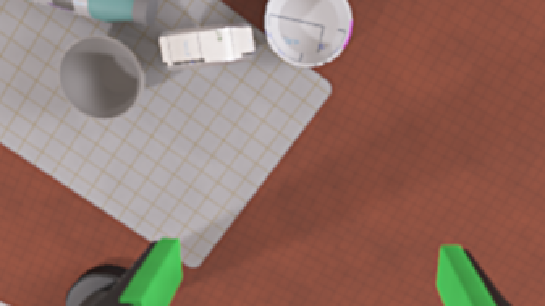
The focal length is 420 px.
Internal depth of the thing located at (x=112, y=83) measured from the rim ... 4.0 centimeters
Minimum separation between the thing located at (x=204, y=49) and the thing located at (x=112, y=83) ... 2.6 centimeters
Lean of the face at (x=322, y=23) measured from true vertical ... 90 deg
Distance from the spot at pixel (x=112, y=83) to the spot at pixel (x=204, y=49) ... 15.1 centimeters
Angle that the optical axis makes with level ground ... 72 deg
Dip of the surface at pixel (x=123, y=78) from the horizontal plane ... 0 deg
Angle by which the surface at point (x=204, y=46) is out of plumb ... 80 deg
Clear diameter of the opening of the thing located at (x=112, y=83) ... 8.0 centimeters
